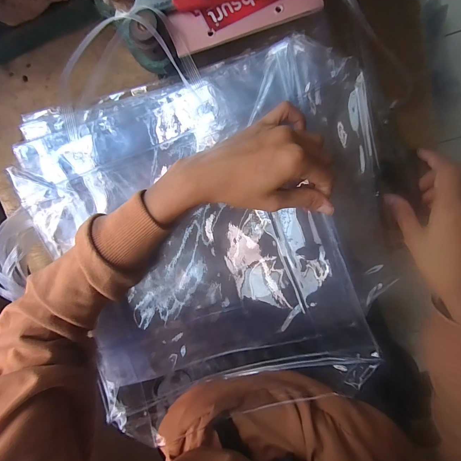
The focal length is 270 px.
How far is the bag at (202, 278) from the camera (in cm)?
27.1
